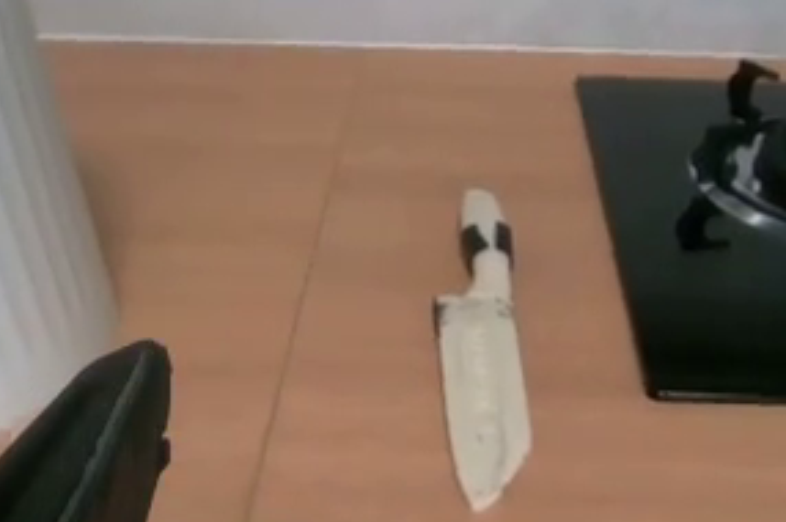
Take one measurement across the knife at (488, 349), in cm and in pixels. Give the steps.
Physical size: about 4.4 cm
Opposite edges: (438, 355), (517, 347)
Apparent size = sqrt((517 - 438)^2 + (355 - 347)^2) = 79 px
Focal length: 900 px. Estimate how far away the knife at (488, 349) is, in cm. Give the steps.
Depth = focal length * physical size / apparent size = 900 * 4.4 / 79 = 50.1 cm
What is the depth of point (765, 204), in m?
0.64
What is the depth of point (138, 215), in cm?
60.8
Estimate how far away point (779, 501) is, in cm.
43.9
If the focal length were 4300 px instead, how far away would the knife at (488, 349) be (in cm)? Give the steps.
Depth = focal length * physical size / apparent size = 4300 * 4.4 / 79 = 239.5 cm
